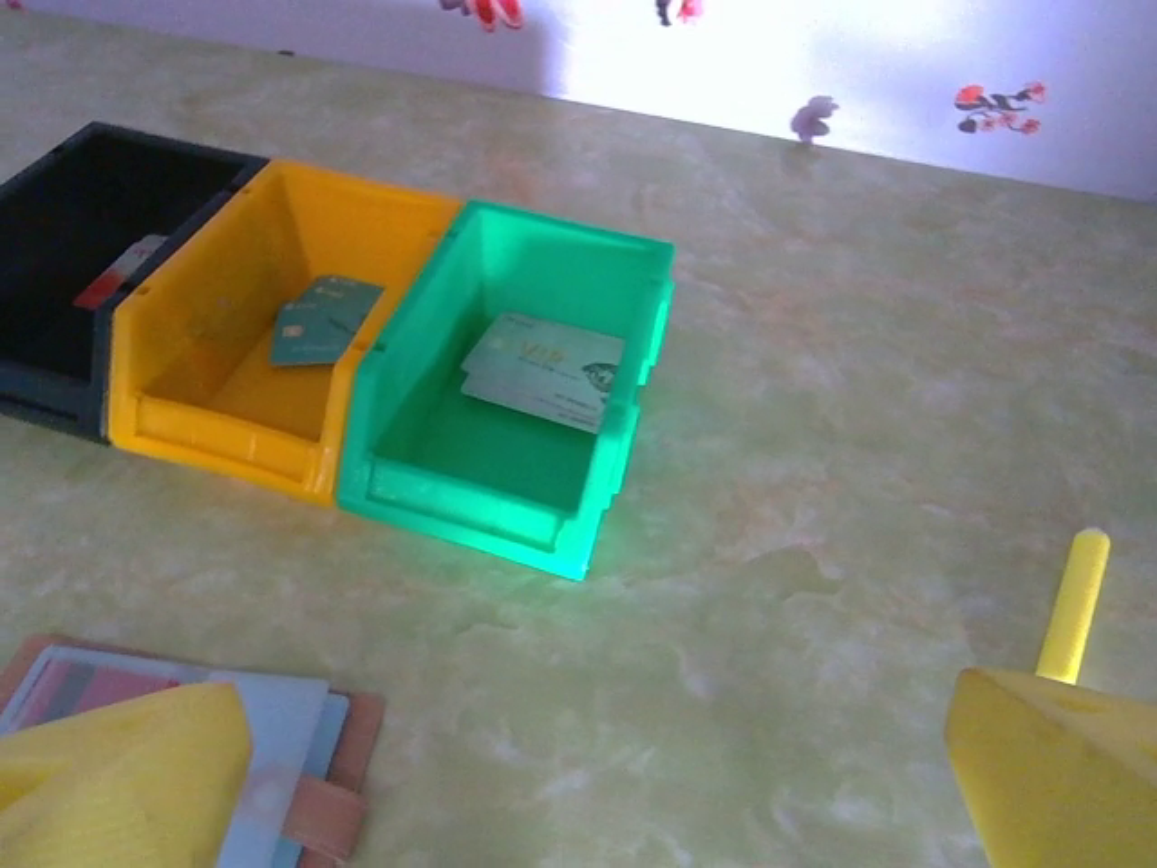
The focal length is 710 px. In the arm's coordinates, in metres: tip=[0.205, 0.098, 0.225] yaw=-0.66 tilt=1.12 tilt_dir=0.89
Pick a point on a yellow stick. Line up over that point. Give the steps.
Yellow stick: at (1080, 606)
Where the gripper would land: below the picture
Offset right in the picture ≈ 0.244 m
Offset up in the picture ≈ 0.115 m
Picture right, in the arm's axes = (cos(yaw), sin(yaw)) = (cos(-0.66), sin(-0.66)) = (0.790, -0.613)
Picture up, in the arm's axes = (-sin(yaw), cos(yaw)) = (0.613, 0.790)
Move = offset right × picture right + offset up × picture up = 0.244 × (0.790, -0.613) + 0.115 × (0.613, 0.790) = (0.263, -0.059) m
Goal = tip + move = (0.205, 0.098) + (0.263, -0.059) = (0.468, 0.039) m
Length of the move = √(0.263² + (-0.059)²) = 0.270 m
Lined up already (within 0.02 m)? 0.270 ≥ 0.02, so no
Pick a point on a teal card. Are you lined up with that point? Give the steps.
Teal card: at (328, 324)
Where the gripper would land: below the picture
Offset right in the picture ≈ -0.148 m
Offset up in the picture ≈ 0.290 m
Picture right, in the arm's axes = (cos(yaw), sin(yaw)) = (cos(-0.66), sin(-0.66)) = (0.790, -0.613)
Picture up, in the arm's axes = (-sin(yaw), cos(yaw)) = (0.613, 0.790)
Move = offset right × picture right + offset up × picture up = -0.148 × (0.790, -0.613) + 0.290 × (0.613, 0.790) = (0.061, 0.320) m
Goal = tip + move = (0.205, 0.098) + (0.061, 0.320) = (0.266, 0.418) m
Length of the move = √(0.061² + 0.320²) = 0.326 m
Lined up (within 0.02 m)? 0.326 ≥ 0.02, so no
